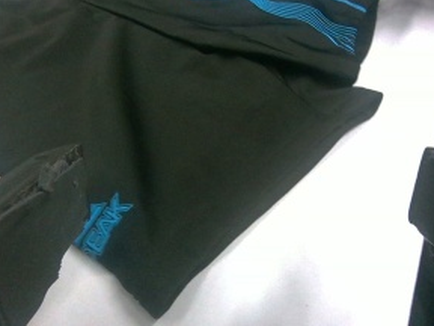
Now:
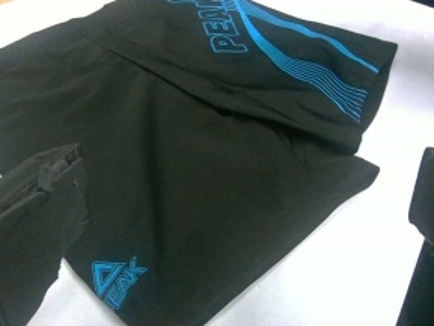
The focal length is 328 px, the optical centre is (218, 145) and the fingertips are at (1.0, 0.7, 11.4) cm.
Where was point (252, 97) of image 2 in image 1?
[237, 33]
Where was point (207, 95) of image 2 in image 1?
[186, 34]
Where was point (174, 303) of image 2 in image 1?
[170, 242]
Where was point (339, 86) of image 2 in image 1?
[328, 24]
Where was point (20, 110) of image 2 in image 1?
out of view
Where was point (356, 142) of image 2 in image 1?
[354, 72]
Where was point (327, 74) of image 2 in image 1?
[315, 13]
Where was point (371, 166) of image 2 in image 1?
[373, 93]
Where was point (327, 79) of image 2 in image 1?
[316, 17]
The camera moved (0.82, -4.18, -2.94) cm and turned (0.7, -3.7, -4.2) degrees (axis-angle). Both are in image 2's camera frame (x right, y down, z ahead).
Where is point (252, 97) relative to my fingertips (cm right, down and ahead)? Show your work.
Same point in image 1: (237, 33)
Lens distortion: small
Corrected for the turn = (237, 33) rotated by (-0.7, 3.7, 4.2) degrees = (266, 39)
Parallax in y = 39 - 97 = -58 px
Pixels from centre = 39 - 145 = -106 px
Depth = (focal length * move down - pixels from centre * move ahead) / parallax = (328 * (-4.18) - (-106) * (-2.94)) / (-58) = (-1371.04 - 311.64) / (-58) = -1682.68 / (-58) = 29.0 cm
Right of the camera = (x - centre x) * depth / focal length = (252 - 218) * 29.0 / 328 = 3.0 cm
Down from the camera = (y - centre y) * depth / focal length = (97 - 145) * 29.0 / 328 = -4.2 cm
Offset = (right, down, depth) - fingertips = (3.0, -4.2, 29.0) - (1.0, 0.7, 11.4) = (2.0, -4.9, 17.6) cm
Is that point where the fingertips would close? no
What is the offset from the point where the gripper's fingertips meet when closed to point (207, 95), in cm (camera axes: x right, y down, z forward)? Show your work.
Same point in image 1: (186, 34)
Lens distortion: small
Corrected for the turn = (186, 34) rotated by (-0.7, 3.7, 4.2) degrees = (215, 38)
Parallax in y = 38 - 95 = -57 px
Pixels from centre = 38 - 145 = -107 px
Depth = (focal length * move down - pixels from centre * move ahead) / parallax = (328 * (-4.18) - (-107) * (-2.94)) / (-57) = (-1371.04 - 314.58) / (-57) = -1685.62 / (-57) = 29.6 cm
Right of the camera = (x - centre x) * depth / focal length = (207 - 218) * 29.6 / 328 = -1.0 cm
Down from the camera = (y - centre y) * depth / focal length = (95 - 145) * 29.6 / 328 = -4.5 cm
Offset = (right, down, depth) - fingertips = (-1.0, -4.5, 29.6) - (1.0, 0.7, 11.4) = (-2.0, -5.2, 18.2) cm
Is that point where the fingertips would close? no
